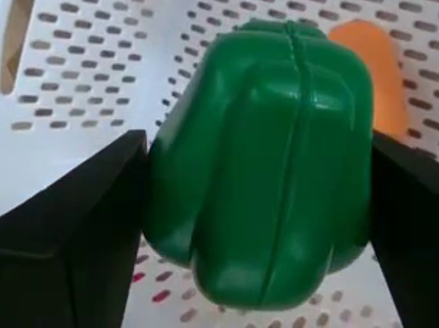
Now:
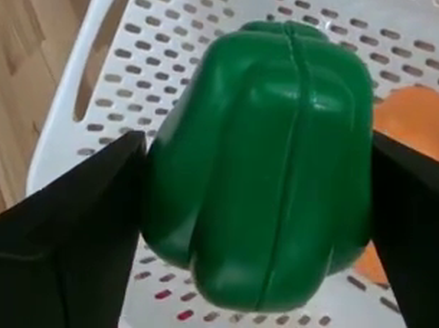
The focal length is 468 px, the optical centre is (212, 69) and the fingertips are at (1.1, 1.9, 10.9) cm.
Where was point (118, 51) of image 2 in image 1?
[42, 15]
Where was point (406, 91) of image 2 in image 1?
[346, 28]
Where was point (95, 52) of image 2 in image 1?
[15, 18]
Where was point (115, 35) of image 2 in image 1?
out of view
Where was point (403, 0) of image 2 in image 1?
out of view
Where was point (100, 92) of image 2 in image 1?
[27, 61]
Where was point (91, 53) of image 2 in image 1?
[10, 19]
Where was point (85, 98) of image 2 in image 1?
[11, 69]
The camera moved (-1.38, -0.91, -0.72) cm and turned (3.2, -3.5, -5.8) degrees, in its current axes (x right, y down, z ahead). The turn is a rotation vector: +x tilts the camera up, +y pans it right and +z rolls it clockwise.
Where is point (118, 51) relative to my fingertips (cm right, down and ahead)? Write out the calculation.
In image 1: (42, 15)
Lens distortion: small
Without the rotation = (42, 15) rotated by (-3.2, 3.5, 5.8) degrees = (79, 27)
Shift in x = 79 - 118 = -39 px
Pixels from centre = 79 - 212 = -133 px
Depth = (focal length * move right - pixels from centre * move ahead) / shift = (468 * (-1.38) - (-133) * (-0.72)) / (-39) = (-645.84 - 95.76) / (-39) = -741.6 / (-39) = 19.0 cm
Right of the camera = (x - centre x) * depth / focal length = (118 - 212) * 19.0 / 468 = -3.8 cm
Down from the camera = (y - centre y) * depth / focal length = (51 - 69) * 19.0 / 468 = -0.7 cm
Offset = (right, down, depth) - fingertips = (-3.8, -0.7, 19.0) - (1.1, 1.9, 10.9) = (-4.9, -2.6, 8.1) cm
If I closed now, would that point be between the fingertips? no
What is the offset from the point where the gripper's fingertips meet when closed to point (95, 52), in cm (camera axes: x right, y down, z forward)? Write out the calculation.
In image 1: (15, 18)
Lens distortion: small
Without the rotation = (15, 18) rotated by (-3.2, 3.5, 5.8) degrees = (53, 28)
Shift in x = 53 - 95 = -42 px
Pixels from centre = 53 - 212 = -159 px
Depth = (focal length * move right - pixels from centre * move ahead) / shift = (468 * (-1.38) - (-159) * (-0.72)) / (-42) = (-645.84 - 114.48) / (-42) = -760.32 / (-42) = 18.1 cm
Right of the camera = (x - centre x) * depth / focal length = (95 - 212) * 18.1 / 468 = -4.5 cm
Down from the camera = (y - centre y) * depth / focal length = (52 - 69) * 18.1 / 468 = -0.7 cm
Offset = (right, down, depth) - fingertips = (-4.5, -0.7, 18.1) - (1.1, 1.9, 10.9) = (-5.6, -2.6, 7.2) cm
If I closed now, would that point be between the fingertips? no
